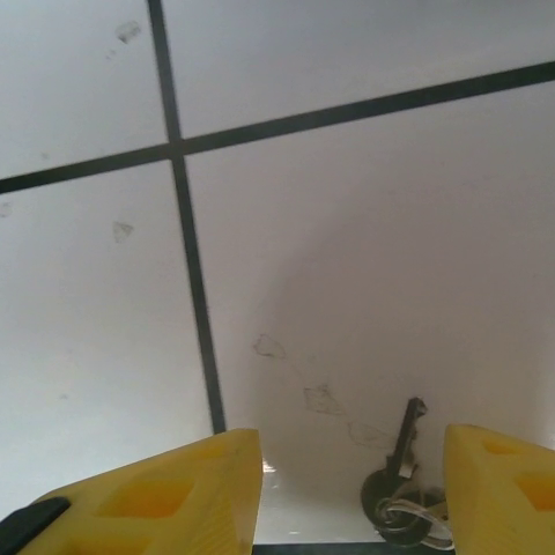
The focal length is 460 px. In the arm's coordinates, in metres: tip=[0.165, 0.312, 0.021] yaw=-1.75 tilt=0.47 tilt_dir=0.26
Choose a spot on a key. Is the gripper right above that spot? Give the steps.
Key: pixel (401, 463)
Spot straight below the gripper: (362, 430)
Offset right in the picture ≈ 0.009 m
Offset up in the picture ≈ -0.007 m
Picture right, in the arm's axes = (cos(yaw), sin(yaw)) = (cos(-1.75), sin(-1.75)) = (-0.178, -0.984)
Picture up, in the arm's axes = (-sin(yaw), cos(yaw)) = (0.984, -0.178)
Move = offset right * picture right + offset up * picture up = 0.009 * (-0.178, -0.984) + (-0.007) * (0.984, -0.178) = (-0.008, -0.008) m
New position = tip + move = (0.165, 0.312) + (-0.008, -0.008) = (0.157, 0.304) m
Length of the move = sqrt((-0.008)^2 + (-0.008)^2) = 0.011 m
Lined up (within 0.02 m)? 0.011 < 0.02, so yes
